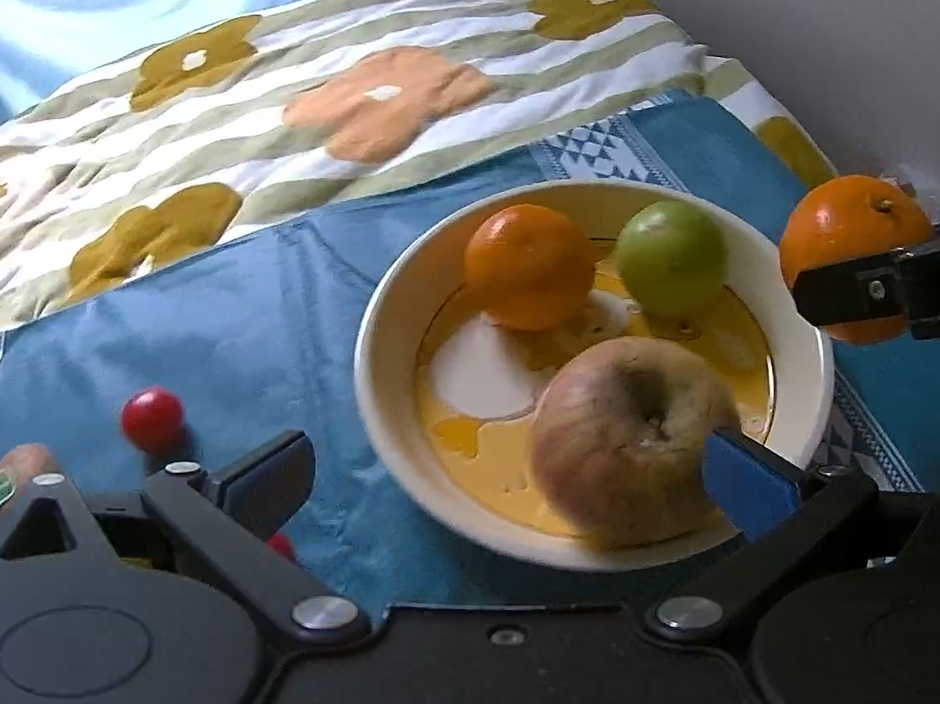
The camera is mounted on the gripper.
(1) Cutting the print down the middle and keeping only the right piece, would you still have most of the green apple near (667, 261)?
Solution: Yes.
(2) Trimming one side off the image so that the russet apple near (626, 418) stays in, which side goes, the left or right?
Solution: Left.
